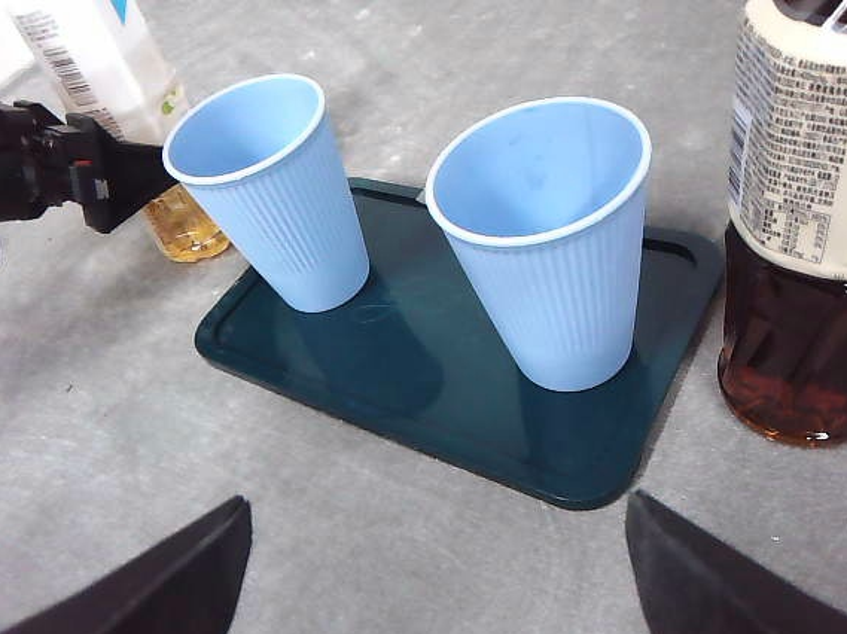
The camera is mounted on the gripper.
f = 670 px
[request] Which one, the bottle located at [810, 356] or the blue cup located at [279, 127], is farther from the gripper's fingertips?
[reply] the blue cup
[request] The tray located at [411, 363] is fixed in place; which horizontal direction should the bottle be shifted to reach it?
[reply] left
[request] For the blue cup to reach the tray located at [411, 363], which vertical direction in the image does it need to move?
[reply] down
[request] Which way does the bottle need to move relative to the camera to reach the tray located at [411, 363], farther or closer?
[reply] farther
